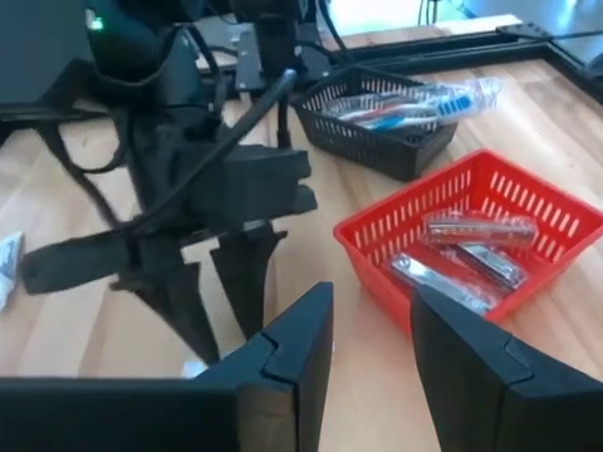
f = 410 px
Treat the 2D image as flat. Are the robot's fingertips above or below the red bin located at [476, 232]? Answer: below
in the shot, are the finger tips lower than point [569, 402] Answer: no
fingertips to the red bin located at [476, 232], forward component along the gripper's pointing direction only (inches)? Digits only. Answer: 7.6
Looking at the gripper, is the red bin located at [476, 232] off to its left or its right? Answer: right
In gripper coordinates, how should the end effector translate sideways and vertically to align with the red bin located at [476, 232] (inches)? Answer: 3.6 right; 2.2 down
